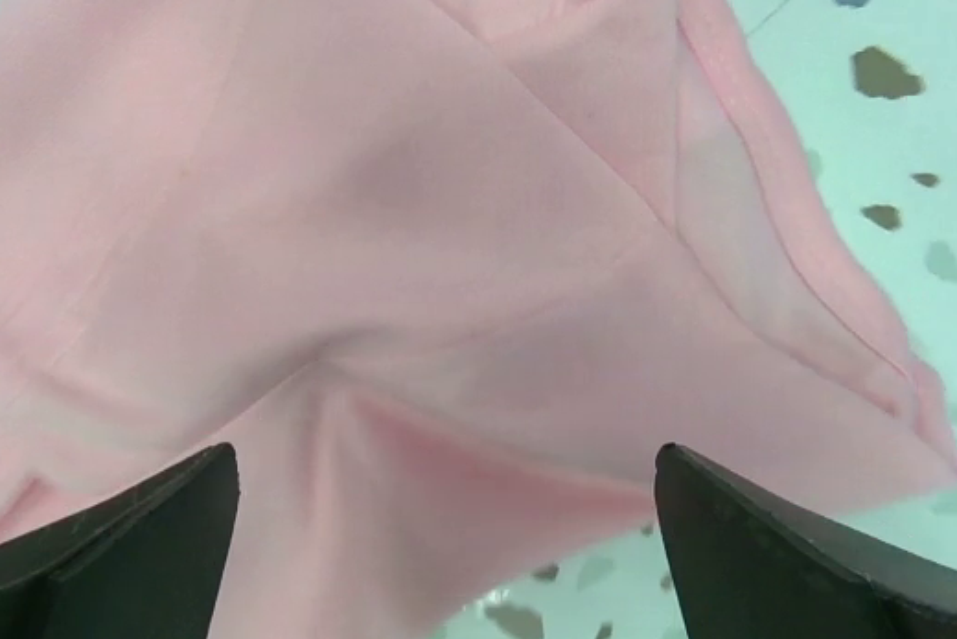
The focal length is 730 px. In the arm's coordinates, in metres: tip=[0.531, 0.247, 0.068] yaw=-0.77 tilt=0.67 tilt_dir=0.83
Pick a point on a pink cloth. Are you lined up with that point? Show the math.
Pink cloth: at (429, 212)
Where the gripper would land if lowered vertically: (450, 392)
Gap right in the image ≈ -0.006 m
Gap up in the image ≈ 0.050 m
Image right, in the arm's axes = (cos(yaw), sin(yaw)) = (cos(-0.77), sin(-0.77)) = (0.718, -0.696)
Image up, in the arm's axes = (-sin(yaw), cos(yaw)) = (0.696, 0.718)
Move = gap right × image right + gap up × image up = -0.006 × (0.718, -0.696) + 0.050 × (0.696, 0.718) = (0.030, 0.040) m
Goal = tip + move = (0.531, 0.247) + (0.030, 0.040) = (0.561, 0.287) m
Length of the move = √(0.030² + 0.040²) = 0.050 m
Lined up (within 0.02 m)? 0.050 ≥ 0.02, so no
